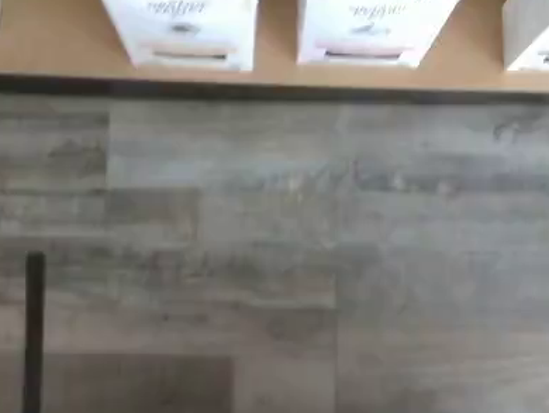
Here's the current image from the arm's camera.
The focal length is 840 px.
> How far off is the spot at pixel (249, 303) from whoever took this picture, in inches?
34.8 inches.
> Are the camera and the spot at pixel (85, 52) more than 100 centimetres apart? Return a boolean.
False
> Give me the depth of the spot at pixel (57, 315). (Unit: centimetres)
87.8 centimetres.
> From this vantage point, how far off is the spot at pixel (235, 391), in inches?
34.2 inches.
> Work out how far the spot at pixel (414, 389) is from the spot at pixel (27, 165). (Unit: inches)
18.5 inches.
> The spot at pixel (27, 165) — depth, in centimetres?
90.3 centimetres.
